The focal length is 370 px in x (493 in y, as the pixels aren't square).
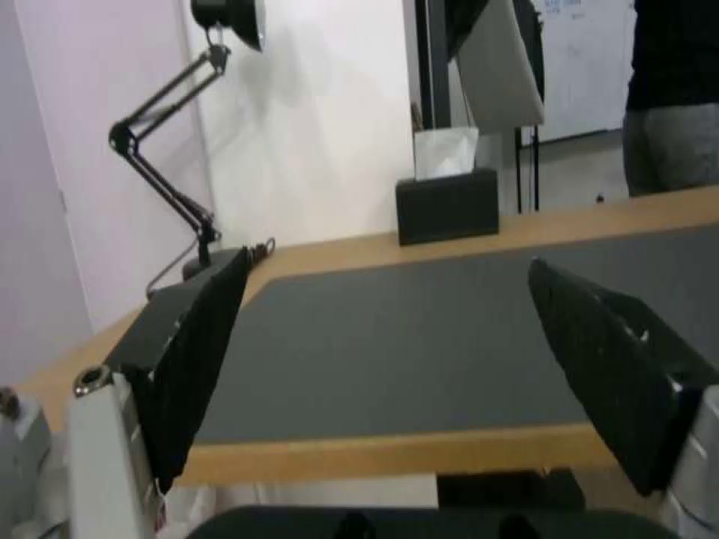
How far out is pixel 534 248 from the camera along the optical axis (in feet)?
1.939

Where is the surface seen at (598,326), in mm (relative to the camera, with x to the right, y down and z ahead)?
(62, 10, 94)

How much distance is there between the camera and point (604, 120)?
262.2cm

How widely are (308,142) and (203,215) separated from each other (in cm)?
27.6

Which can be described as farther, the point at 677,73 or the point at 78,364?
the point at 677,73

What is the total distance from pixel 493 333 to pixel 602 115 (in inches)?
114.45

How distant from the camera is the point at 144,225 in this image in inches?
37.55

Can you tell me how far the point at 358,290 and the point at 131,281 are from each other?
75.5cm

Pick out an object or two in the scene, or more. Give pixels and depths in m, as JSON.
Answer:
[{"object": "mat", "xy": [419, 337], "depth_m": 0.393}]

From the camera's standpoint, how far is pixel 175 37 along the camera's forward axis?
858mm

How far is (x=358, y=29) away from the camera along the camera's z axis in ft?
2.692

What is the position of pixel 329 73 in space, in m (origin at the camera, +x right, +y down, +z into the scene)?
(-0.069, -0.347, 0.844)

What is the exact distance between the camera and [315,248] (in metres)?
0.842

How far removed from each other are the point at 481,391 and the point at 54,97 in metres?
1.139

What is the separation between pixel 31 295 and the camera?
2.840 ft

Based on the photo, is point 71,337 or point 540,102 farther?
point 540,102

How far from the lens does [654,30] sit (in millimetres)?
1033

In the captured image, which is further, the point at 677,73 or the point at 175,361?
the point at 677,73
